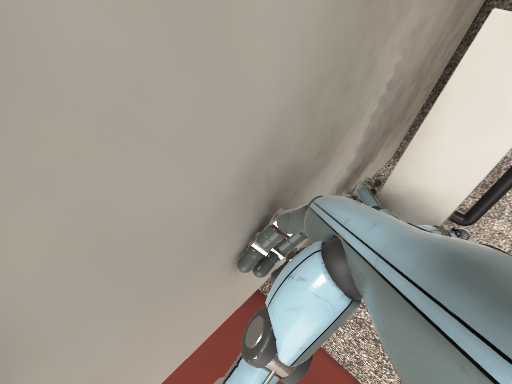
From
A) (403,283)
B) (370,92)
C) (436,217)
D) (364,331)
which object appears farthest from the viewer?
(364,331)

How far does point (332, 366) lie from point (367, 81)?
1.353 meters

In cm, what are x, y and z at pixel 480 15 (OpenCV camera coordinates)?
(41.1, -32.3, 49.0)

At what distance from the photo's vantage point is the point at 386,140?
1.606ft

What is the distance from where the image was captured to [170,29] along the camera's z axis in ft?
0.269

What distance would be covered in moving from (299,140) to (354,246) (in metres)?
0.120

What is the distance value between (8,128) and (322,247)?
106mm

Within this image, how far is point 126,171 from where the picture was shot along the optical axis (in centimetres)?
9.8

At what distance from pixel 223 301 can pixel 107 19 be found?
255 millimetres

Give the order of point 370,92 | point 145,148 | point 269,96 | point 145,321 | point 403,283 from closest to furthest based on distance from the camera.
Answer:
point 403,283
point 145,148
point 269,96
point 145,321
point 370,92

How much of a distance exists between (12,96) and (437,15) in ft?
1.281

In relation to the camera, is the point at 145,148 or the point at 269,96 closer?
the point at 145,148

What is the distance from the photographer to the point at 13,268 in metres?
0.085

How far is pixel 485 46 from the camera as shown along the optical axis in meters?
0.238

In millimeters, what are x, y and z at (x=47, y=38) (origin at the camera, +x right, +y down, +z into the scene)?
(-48, -35, 62)

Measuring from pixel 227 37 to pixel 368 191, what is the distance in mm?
319

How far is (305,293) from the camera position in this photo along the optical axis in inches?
3.96

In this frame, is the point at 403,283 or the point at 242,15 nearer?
the point at 403,283

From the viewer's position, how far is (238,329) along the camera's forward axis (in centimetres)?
127.6

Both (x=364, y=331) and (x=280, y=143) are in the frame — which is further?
(x=364, y=331)

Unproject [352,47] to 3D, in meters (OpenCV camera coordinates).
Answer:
(0.066, -0.098, 0.182)

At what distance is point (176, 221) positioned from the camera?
137 mm

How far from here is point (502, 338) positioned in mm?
46
